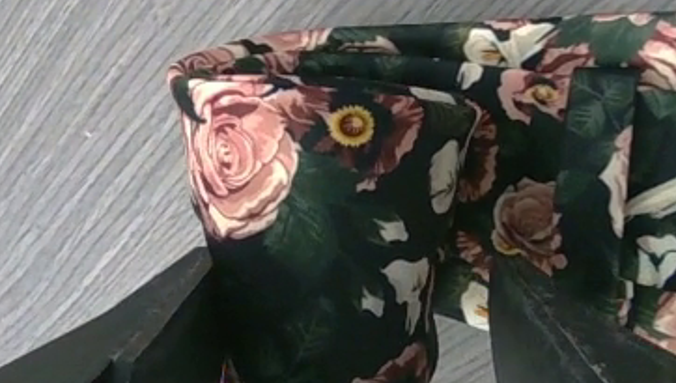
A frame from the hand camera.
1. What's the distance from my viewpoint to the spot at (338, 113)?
Approx. 12.2 cm
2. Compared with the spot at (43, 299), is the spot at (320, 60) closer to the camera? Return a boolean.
True
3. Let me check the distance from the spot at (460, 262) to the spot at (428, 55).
Approx. 4.2 cm
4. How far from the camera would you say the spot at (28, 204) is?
Approx. 25.9 cm
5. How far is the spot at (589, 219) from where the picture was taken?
Approx. 13.6 cm
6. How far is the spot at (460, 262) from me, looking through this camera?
Approx. 16.4 cm
